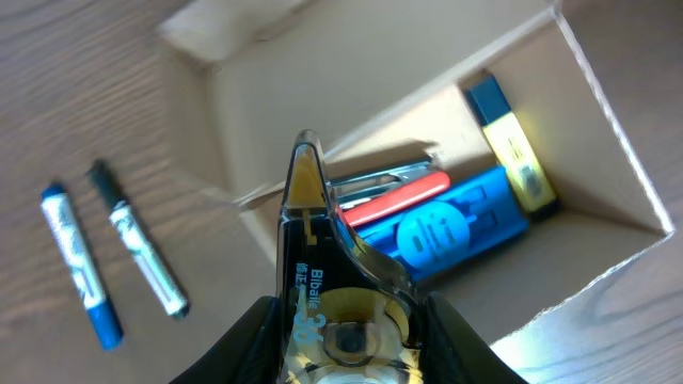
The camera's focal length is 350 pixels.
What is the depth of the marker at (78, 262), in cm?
28.5
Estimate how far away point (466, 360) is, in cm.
6.0
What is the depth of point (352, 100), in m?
0.188
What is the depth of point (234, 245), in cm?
28.7
